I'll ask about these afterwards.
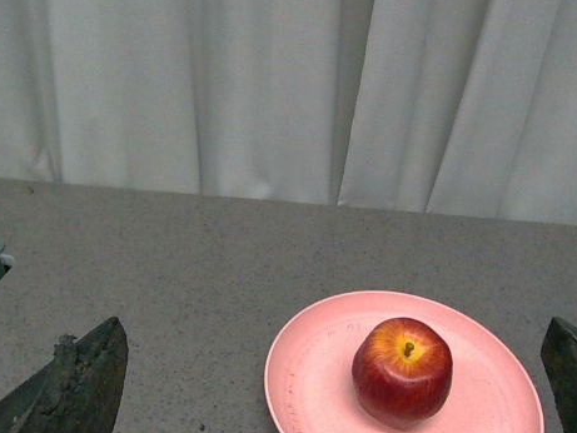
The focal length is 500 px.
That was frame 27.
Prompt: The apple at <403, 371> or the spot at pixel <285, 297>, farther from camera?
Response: The spot at pixel <285, 297>, it's more distant.

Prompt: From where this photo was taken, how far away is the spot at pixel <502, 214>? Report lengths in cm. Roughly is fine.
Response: 72 centimetres.

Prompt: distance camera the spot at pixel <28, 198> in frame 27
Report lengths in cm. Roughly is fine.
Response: Looks like 71 centimetres.

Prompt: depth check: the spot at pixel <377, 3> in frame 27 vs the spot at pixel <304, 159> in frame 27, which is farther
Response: The spot at pixel <304, 159> in frame 27.

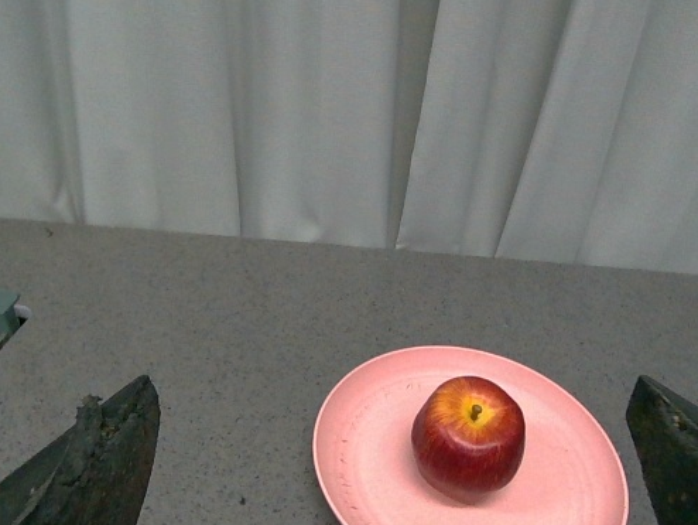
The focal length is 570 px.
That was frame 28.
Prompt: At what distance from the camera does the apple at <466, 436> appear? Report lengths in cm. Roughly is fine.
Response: Roughly 37 centimetres.

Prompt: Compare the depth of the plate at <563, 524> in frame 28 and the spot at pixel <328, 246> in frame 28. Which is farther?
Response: The spot at pixel <328, 246> in frame 28 is further away.

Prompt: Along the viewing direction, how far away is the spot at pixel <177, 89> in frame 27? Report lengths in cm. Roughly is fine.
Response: I'd estimate 66 centimetres.

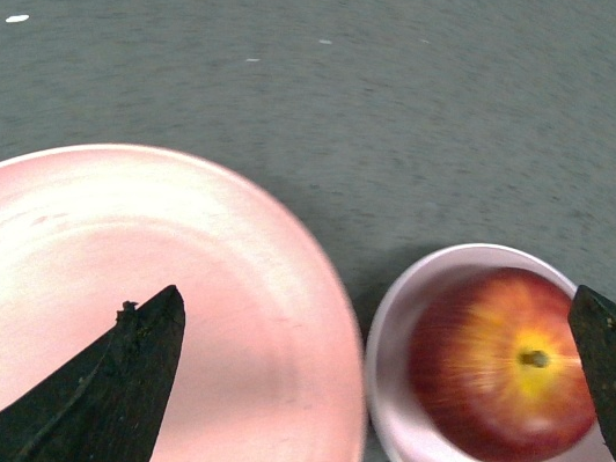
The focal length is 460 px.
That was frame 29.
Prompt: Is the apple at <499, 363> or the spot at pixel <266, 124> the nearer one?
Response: The apple at <499, 363>, it seems.

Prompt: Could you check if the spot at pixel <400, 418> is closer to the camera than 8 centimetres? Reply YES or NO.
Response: NO

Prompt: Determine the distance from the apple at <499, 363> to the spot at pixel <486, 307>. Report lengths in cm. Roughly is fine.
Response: About 2 centimetres apart.

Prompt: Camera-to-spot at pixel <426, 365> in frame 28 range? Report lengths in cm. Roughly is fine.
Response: Approximately 50 centimetres.

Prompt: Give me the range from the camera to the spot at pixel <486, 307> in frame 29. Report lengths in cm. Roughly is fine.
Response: Close to 18 centimetres.

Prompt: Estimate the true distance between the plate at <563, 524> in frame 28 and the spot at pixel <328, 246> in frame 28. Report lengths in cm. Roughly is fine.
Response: Somewhere around 43 centimetres.

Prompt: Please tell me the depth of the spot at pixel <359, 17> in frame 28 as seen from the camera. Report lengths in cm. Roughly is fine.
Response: Looks like 59 centimetres.

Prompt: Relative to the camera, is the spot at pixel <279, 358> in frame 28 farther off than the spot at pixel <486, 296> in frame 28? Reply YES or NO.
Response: NO

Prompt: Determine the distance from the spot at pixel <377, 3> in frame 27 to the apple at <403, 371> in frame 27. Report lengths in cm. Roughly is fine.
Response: 41 centimetres

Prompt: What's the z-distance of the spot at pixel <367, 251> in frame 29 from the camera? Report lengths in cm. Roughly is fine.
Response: It's about 26 centimetres away.

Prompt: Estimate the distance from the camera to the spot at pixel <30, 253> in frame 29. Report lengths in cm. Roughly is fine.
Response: 22 centimetres, roughly.

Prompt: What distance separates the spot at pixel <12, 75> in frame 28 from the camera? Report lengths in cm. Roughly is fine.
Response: I'd estimate 65 centimetres.

